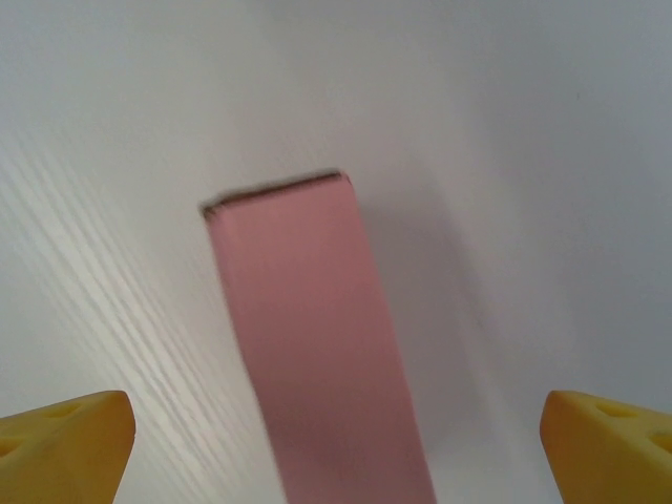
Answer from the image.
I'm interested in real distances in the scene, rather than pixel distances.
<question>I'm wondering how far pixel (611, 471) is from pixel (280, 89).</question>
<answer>0.20 m</answer>
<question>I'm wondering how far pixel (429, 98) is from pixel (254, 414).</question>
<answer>0.19 m</answer>
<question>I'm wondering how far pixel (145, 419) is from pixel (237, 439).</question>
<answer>0.05 m</answer>
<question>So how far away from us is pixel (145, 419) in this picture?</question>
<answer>0.20 m</answer>
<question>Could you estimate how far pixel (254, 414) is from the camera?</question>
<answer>0.21 m</answer>
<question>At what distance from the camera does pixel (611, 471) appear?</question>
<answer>0.07 m</answer>
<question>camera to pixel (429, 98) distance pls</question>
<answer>0.21 m</answer>
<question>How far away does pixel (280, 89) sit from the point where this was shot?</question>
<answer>0.21 m</answer>
